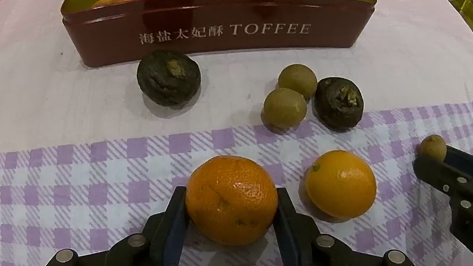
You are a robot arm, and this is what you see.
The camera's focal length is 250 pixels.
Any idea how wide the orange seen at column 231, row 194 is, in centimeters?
4

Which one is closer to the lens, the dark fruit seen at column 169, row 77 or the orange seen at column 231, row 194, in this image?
orange

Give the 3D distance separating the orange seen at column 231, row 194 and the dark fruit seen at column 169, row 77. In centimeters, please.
7

